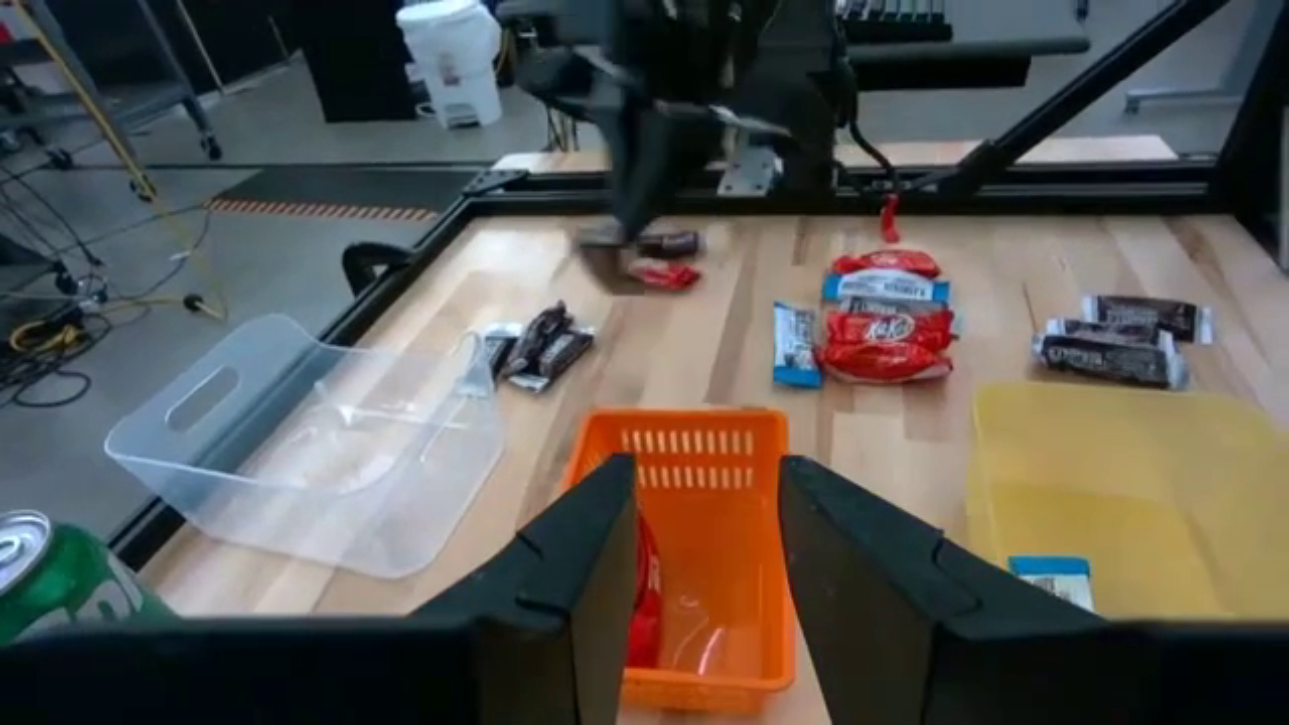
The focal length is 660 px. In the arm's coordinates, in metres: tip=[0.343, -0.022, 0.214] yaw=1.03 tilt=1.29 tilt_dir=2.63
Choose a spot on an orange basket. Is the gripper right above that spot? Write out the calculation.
Orange basket: at (709, 452)
Going straight down, the gripper lands: below the image
Offset right in the image ≈ 0.007 m
Offset up in the image ≈ 0.197 m
Image right, in the arm's axes = (cos(yaw), sin(yaw)) = (cos(1.03), sin(1.03)) = (0.515, 0.857)
Image up, in the arm's axes = (-sin(yaw), cos(yaw)) = (-0.857, 0.515)
Move = offset right * image right + offset up * image up = 0.007 * (0.515, 0.857) + 0.197 * (-0.857, 0.515) = (-0.165, 0.107) m
New position = tip + move = (0.343, -0.022) + (-0.165, 0.107) = (0.178, 0.085) m
Distance to move = sqrt((-0.165)^2 + 0.107^2) = 0.197 m
Lined up (within 0.02 m)? 0.197 >= 0.02, so no
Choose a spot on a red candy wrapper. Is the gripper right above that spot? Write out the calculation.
Red candy wrapper: at (856, 329)
Going straight down, the gripper lands: below the image
Offset right in the image ≈ 0.122 m
Offset up in the image ≈ 0.324 m
Image right, in the arm's axes = (cos(yaw), sin(yaw)) = (cos(1.03), sin(1.03)) = (0.515, 0.857)
Image up, in the arm's axes = (-sin(yaw), cos(yaw)) = (-0.857, 0.515)
Move = offset right * image right + offset up * image up = 0.122 * (0.515, 0.857) + 0.324 * (-0.857, 0.515) = (-0.215, 0.271) m
New position = tip + move = (0.343, -0.022) + (-0.215, 0.271) = (0.128, 0.249) m
Distance to move = sqrt((-0.215)^2 + 0.271^2) = 0.346 m
Lined up (within 0.02 m)? 0.346 >= 0.02, so no
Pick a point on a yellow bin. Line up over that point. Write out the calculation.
Yellow bin: at (1130, 480)
Going straight down, the gripper lands: below the image
Offset right in the image ≈ 0.230 m
Offset up in the image ≈ 0.170 m
Image right, in the arm's axes = (cos(yaw), sin(yaw)) = (cos(1.03), sin(1.03)) = (0.515, 0.857)
Image up, in the arm's axes = (-sin(yaw), cos(yaw)) = (-0.857, 0.515)
Move = offset right * image right + offset up * image up = 0.230 * (0.515, 0.857) + 0.170 * (-0.857, 0.515) = (-0.027, 0.285) m
New position = tip + move = (0.343, -0.022) + (-0.027, 0.285) = (0.316, 0.263) m
Distance to move = sqrt((-0.027)^2 + 0.285^2) = 0.286 m
Lined up to begin with (within 0.02 m)? 0.286 >= 0.02, so no
